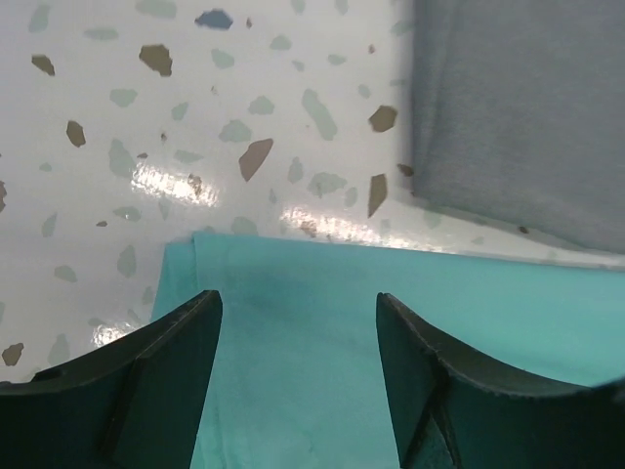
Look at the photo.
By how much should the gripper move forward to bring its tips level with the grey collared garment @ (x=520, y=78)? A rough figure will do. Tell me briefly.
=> 13 centimetres forward.
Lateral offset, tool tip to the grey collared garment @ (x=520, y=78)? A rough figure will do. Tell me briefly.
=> Best guess: 12 centimetres right.
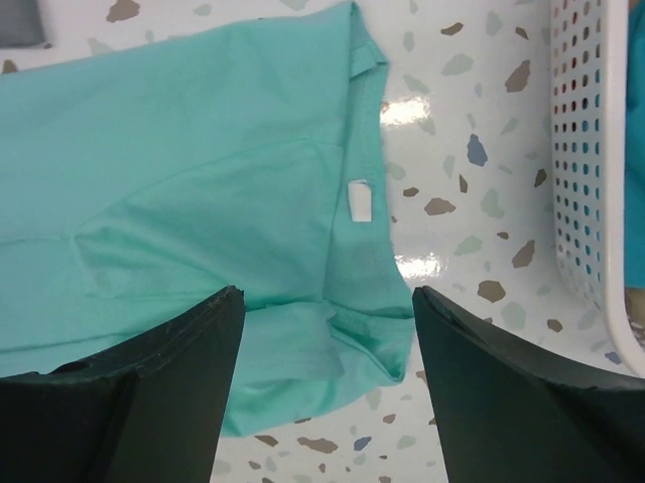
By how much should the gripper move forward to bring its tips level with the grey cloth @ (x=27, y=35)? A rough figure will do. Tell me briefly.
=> 16 centimetres forward.
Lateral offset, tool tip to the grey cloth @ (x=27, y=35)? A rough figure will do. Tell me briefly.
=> Best guess: 18 centimetres left.
